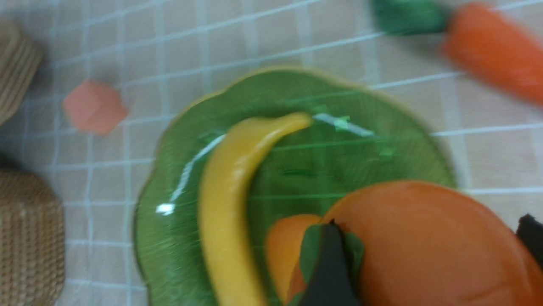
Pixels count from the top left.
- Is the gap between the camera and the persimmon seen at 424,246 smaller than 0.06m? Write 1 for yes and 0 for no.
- 0
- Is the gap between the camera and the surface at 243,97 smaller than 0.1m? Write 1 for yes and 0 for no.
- 0
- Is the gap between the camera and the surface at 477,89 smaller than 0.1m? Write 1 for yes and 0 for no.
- 0
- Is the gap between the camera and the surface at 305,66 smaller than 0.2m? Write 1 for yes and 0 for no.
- 0
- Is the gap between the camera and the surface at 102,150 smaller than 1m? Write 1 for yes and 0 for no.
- 1
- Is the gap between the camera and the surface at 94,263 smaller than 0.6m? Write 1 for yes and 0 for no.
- 1
